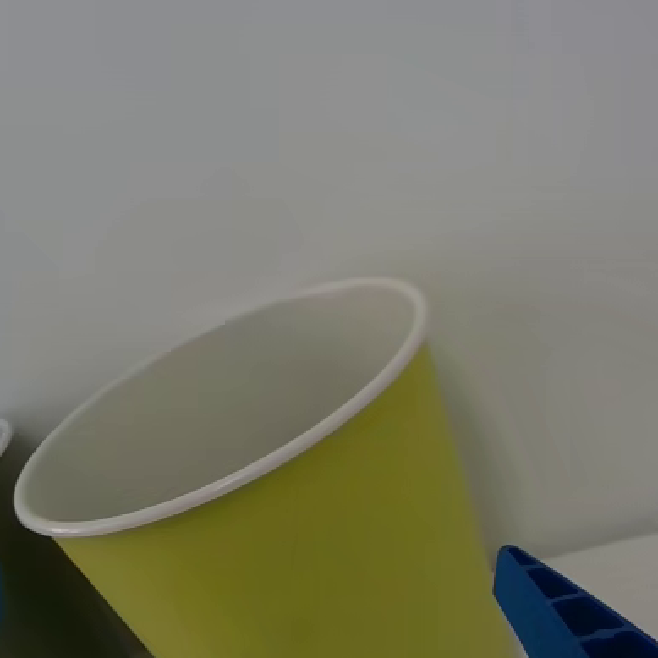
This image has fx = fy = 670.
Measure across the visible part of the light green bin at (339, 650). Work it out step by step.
True size ≈ 16.6 cm
Opposite edges: (129, 626), (481, 535)
Size in the image = √((481 - 129)² + (626 - 535)²) = 364 px
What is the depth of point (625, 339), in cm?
36.7
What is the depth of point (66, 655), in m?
0.384
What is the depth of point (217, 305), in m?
0.396
